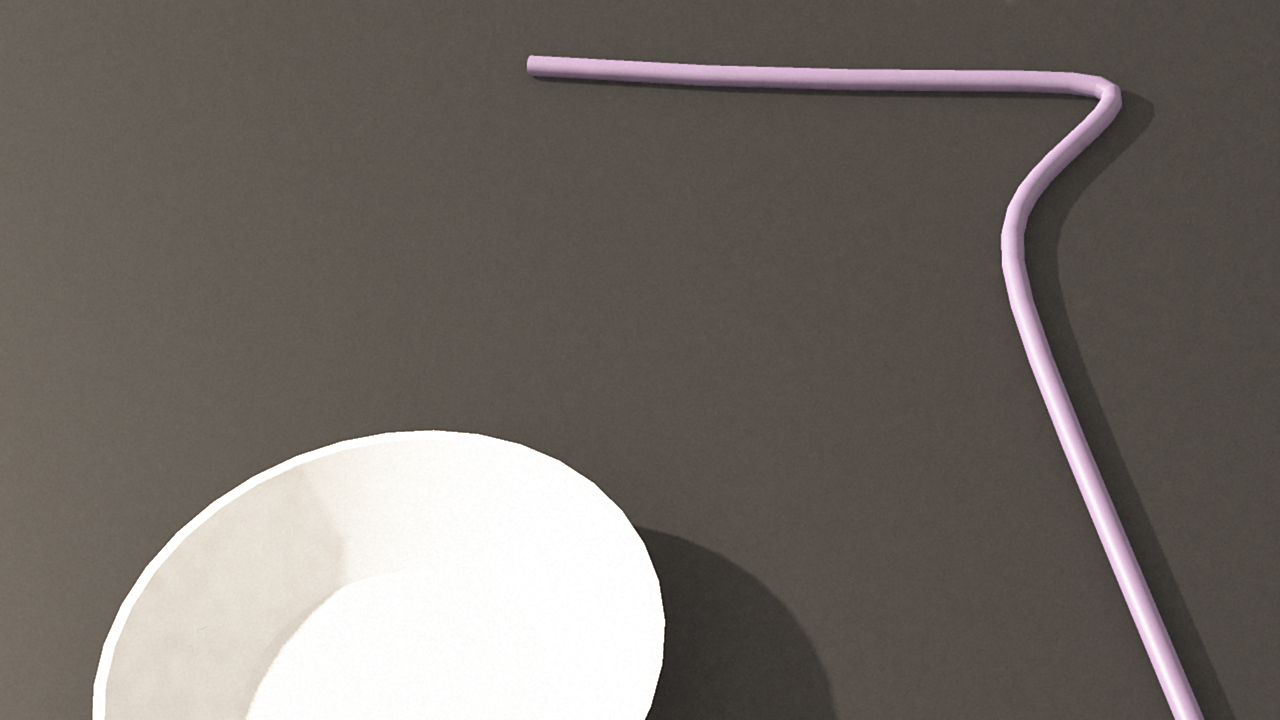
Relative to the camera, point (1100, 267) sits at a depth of 72.1 centimeters.
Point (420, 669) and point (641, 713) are 7.3 centimeters apart.
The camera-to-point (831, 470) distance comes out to 68.5 centimeters.
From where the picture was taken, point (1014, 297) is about 71.0 centimeters away.
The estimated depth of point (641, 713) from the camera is 61.2 centimeters.
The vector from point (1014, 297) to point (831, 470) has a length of 7.7 centimeters.
